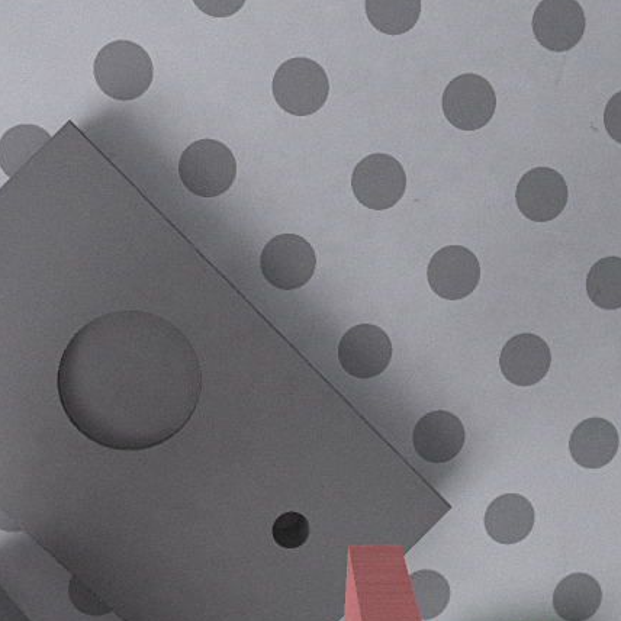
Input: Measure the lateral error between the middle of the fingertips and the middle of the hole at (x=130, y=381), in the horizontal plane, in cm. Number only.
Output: 3.4
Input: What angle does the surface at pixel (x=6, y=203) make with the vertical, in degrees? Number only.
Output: 90
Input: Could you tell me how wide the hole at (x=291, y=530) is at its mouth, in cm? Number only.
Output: 1.0
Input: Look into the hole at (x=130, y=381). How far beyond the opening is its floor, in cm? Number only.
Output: 0.3
